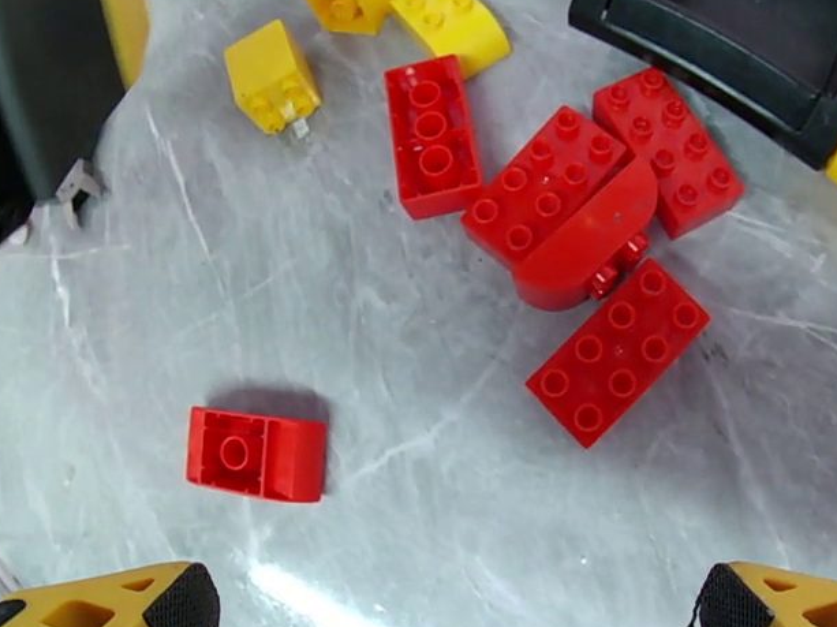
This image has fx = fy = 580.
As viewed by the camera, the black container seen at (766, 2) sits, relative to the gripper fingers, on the right.
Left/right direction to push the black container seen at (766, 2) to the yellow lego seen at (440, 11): left.
